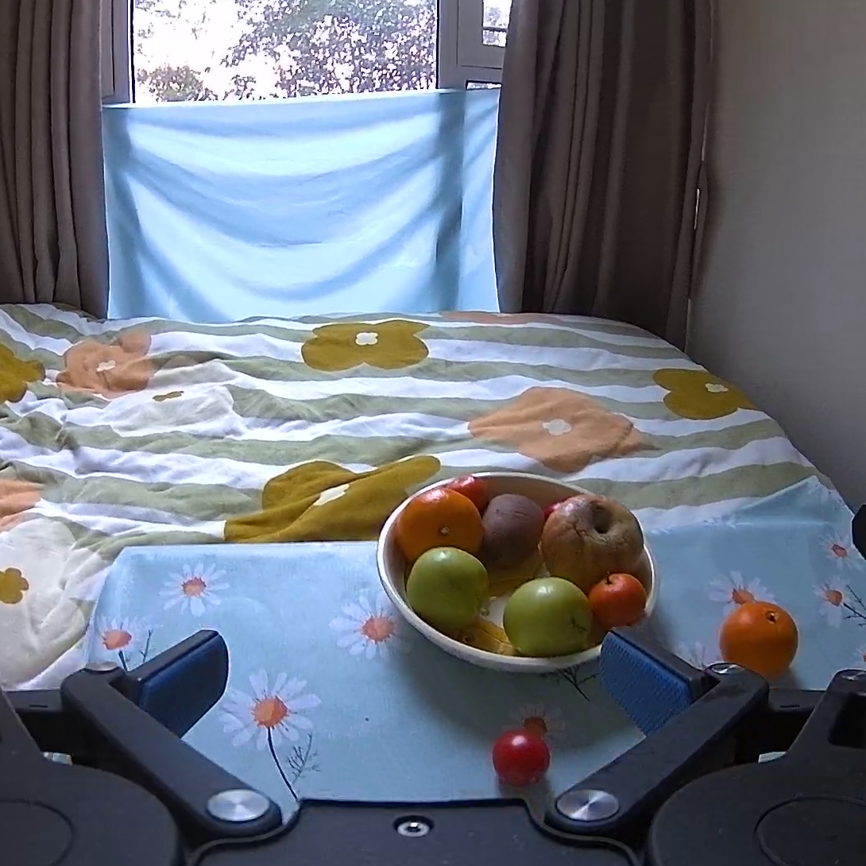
### Cropping away the upper part of the picture bit by bit, which of the small red tomato at (522, 755) or the green apple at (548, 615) is the last to remain?
The small red tomato.

### If you read the image row by row starting at the top edge, which of the green apple or the small red tomato at (522, 755) comes up first?
The green apple.

